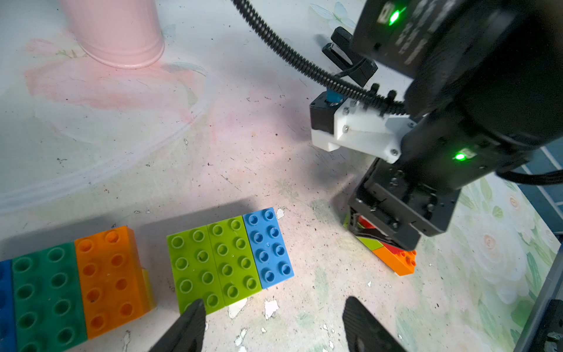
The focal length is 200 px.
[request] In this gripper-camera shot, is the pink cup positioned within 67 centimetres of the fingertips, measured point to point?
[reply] yes
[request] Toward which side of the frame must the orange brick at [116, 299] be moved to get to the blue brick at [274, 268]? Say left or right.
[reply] right
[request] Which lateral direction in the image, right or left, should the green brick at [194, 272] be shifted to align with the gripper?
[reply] right
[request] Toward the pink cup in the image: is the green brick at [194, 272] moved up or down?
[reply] up
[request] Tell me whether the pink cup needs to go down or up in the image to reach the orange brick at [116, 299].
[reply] down
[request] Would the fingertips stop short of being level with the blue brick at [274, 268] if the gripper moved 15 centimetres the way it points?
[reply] no
